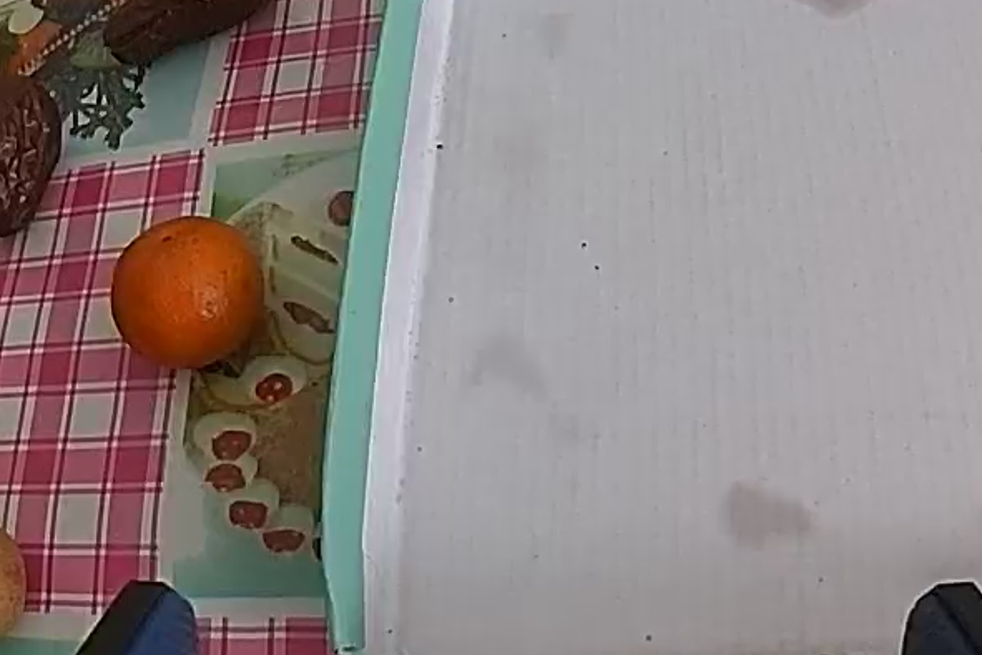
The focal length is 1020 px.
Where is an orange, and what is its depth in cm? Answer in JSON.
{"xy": [183, 293], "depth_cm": 21.0}
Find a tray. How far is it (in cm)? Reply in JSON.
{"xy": [858, 203], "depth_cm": 23.0}
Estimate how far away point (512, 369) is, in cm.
22.0
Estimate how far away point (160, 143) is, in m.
0.263
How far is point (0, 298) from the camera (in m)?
0.246
